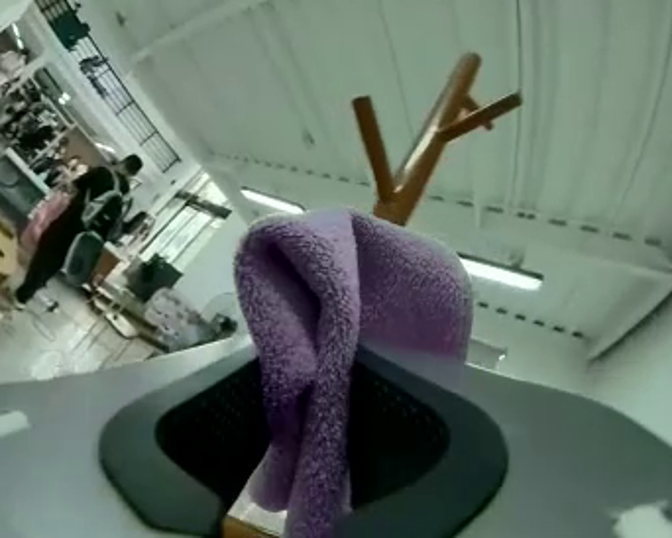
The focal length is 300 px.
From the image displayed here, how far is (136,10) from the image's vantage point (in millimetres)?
2036

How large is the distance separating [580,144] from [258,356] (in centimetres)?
199.2

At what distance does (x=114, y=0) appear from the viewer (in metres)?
1.996

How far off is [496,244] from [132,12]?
15.038 ft

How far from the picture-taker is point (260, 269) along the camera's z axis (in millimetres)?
90

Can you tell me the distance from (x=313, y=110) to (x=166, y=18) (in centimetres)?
190.4

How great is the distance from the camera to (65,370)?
1.856m

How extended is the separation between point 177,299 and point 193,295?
45.1cm

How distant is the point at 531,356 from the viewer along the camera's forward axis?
3260 mm

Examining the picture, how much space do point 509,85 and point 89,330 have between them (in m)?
4.090

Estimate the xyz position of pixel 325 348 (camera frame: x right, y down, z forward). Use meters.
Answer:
(-0.003, 0.023, 0.087)

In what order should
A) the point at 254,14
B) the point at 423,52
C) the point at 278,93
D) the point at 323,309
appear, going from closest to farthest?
the point at 323,309 → the point at 423,52 → the point at 254,14 → the point at 278,93

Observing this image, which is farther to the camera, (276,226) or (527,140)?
(527,140)

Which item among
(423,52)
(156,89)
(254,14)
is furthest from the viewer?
(156,89)

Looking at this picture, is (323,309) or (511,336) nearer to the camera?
(323,309)

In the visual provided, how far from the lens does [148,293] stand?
4456 mm

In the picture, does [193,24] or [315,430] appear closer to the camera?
[315,430]

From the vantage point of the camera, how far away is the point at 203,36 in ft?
6.668

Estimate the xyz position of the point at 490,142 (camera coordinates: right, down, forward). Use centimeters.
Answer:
(100.1, -75.8, 166.4)

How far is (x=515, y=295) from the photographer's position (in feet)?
10.041

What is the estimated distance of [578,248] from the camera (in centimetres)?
177.7

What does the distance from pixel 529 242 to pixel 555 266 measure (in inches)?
24.86

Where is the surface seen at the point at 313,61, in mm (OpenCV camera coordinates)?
(-146, -1478, 1783)
